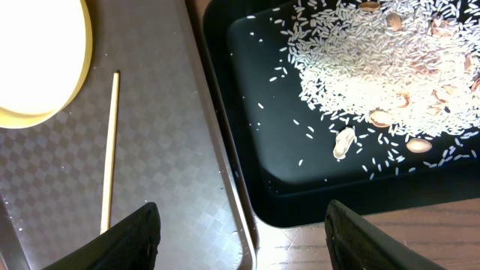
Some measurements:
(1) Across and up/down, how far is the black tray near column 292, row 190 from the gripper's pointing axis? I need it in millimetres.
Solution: right: 51, then down: 71
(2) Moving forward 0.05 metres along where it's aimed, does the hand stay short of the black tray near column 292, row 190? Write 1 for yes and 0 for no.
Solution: 1
